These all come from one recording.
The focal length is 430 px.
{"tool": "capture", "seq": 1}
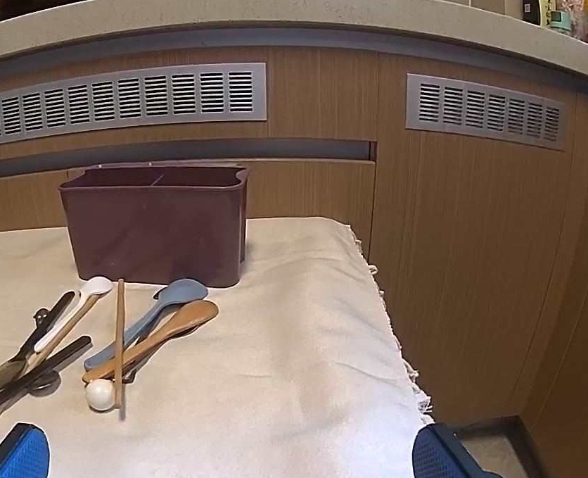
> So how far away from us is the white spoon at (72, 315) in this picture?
35.3 centimetres
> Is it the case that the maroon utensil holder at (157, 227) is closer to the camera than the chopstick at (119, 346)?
no
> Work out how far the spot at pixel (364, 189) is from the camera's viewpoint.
60.8 centimetres
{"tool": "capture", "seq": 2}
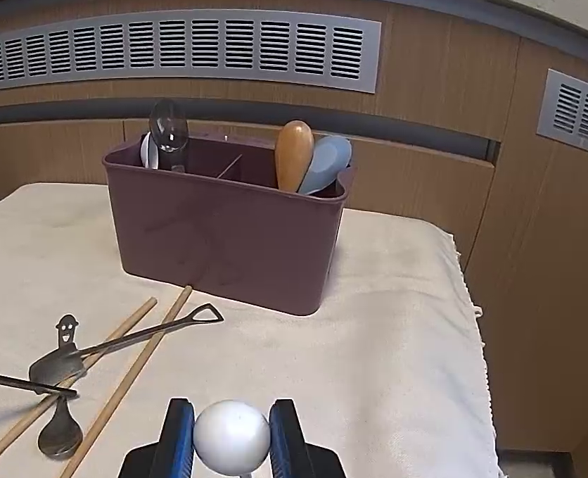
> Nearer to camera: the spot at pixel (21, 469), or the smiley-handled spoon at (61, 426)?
the spot at pixel (21, 469)
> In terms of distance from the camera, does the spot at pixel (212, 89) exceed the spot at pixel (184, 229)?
yes
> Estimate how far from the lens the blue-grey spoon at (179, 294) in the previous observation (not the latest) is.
37.6 centimetres
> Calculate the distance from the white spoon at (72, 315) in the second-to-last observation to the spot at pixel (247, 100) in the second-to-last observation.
35.2 centimetres
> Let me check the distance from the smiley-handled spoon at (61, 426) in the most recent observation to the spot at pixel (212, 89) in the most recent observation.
37.3 centimetres
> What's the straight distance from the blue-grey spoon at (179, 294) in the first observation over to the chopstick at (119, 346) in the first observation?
8.6 centimetres
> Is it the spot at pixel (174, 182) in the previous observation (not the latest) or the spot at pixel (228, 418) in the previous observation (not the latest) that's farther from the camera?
the spot at pixel (174, 182) in the previous observation (not the latest)
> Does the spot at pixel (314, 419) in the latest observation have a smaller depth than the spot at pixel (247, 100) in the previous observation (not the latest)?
yes
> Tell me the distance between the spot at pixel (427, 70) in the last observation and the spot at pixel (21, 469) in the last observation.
49.0 centimetres
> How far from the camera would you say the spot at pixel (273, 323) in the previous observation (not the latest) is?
35.7 centimetres
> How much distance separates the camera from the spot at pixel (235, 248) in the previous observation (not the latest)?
41.4 centimetres
